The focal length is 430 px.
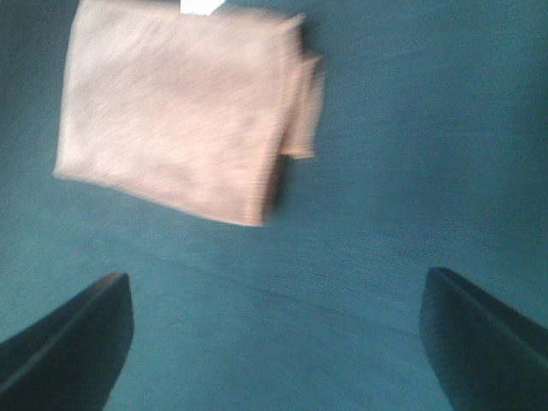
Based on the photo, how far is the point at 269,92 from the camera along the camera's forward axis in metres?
0.289

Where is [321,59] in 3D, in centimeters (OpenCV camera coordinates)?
(3.2, -9.7, 28.3)

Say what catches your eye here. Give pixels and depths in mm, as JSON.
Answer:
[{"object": "towel", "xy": [178, 107], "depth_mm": 306}]

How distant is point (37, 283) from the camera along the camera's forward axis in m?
0.365

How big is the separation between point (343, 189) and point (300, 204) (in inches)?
1.23

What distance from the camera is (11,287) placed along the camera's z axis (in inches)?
14.68

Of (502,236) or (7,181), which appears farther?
(7,181)

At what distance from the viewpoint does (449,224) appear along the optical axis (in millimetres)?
272

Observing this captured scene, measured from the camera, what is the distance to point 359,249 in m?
0.289

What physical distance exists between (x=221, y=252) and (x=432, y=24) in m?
0.206

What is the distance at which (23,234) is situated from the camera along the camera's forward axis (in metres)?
0.365

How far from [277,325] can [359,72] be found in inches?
7.17

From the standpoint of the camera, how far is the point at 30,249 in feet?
1.195

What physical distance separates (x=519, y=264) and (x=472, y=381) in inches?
7.78

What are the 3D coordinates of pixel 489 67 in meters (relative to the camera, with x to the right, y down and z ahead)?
(0.129, -0.082, 0.257)

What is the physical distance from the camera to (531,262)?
26.2 centimetres

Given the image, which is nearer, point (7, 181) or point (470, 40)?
point (470, 40)
